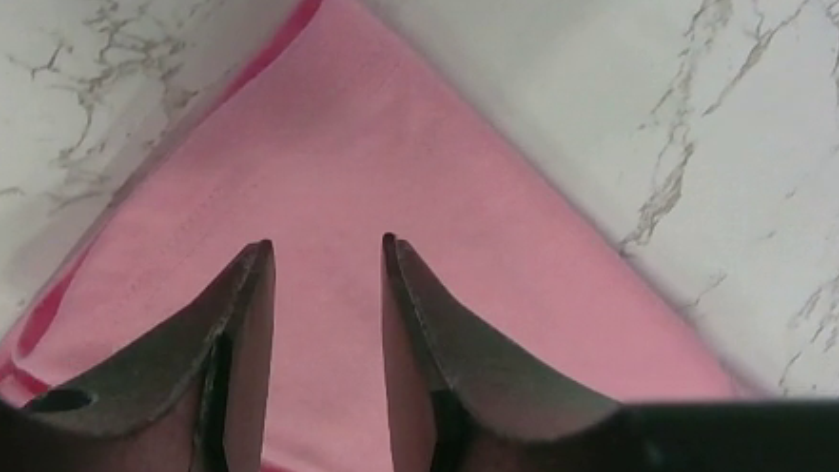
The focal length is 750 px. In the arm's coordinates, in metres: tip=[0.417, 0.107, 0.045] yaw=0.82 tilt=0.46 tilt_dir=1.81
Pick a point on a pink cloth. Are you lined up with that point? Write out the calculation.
Pink cloth: pixel (341, 145)
Where the gripper would land: (287, 180)
Gap right in the picture: about 0.014 m
Gap up in the picture: about 0.007 m
Picture right, in the arm's axes = (cos(yaw), sin(yaw)) = (cos(0.82), sin(0.82)) = (0.682, 0.731)
Picture up, in the arm's axes = (-sin(yaw), cos(yaw)) = (-0.731, 0.682)
Move = gap right * picture right + gap up * picture up = 0.014 * (0.682, 0.731) + 0.007 * (-0.731, 0.682) = (0.004, 0.015) m
New position = tip + move = (0.417, 0.107) + (0.004, 0.015) = (0.421, 0.122) m
Length of the move = sqrt(0.004^2 + 0.015^2) = 0.016 m
Lined up (within 0.02 m)? 0.016 < 0.02, so yes
